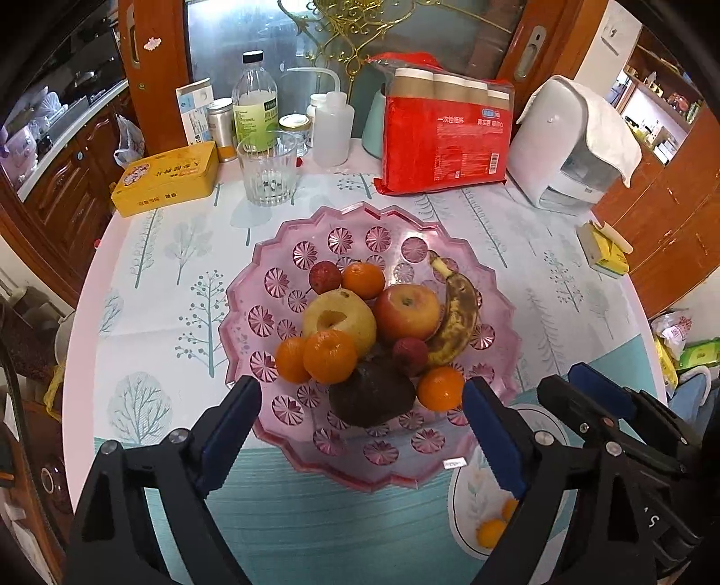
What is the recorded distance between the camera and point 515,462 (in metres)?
0.063

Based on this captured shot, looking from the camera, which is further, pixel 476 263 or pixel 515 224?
pixel 515 224

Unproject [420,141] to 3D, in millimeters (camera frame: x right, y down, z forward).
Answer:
(87, -230, 334)

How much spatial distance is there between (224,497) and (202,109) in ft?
1.869

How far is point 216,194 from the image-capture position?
1.198ft

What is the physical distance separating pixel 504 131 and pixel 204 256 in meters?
0.528

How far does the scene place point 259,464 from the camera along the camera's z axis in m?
0.220

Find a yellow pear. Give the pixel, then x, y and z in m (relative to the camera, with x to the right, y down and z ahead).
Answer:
(340, 317), at (-0.015, 0.011, 0.239)

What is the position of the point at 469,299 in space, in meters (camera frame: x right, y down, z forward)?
(0.112, -0.006, 0.263)

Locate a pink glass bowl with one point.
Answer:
(491,297)

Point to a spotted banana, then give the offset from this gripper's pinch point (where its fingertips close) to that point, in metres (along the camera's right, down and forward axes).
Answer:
(457,315), offset (0.098, -0.024, 0.130)

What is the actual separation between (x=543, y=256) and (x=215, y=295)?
0.519 m

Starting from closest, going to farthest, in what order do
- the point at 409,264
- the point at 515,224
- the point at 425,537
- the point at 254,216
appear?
the point at 425,537, the point at 409,264, the point at 254,216, the point at 515,224

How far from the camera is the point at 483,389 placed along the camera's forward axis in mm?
97

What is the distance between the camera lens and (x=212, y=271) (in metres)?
0.305

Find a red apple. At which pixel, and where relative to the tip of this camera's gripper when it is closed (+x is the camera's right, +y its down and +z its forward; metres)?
(407,313), offset (0.046, -0.027, 0.122)

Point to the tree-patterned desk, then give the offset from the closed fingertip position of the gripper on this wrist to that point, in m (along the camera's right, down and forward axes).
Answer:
(149, 270), offset (-0.279, -0.081, 0.161)

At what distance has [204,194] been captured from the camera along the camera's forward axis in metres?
0.353

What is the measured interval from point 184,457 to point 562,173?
0.611m

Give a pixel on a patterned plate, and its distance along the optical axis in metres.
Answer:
(470, 504), 0.223 metres

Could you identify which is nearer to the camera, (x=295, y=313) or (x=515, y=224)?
(x=295, y=313)

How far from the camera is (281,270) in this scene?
26.7cm

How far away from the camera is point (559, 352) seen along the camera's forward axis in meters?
0.326
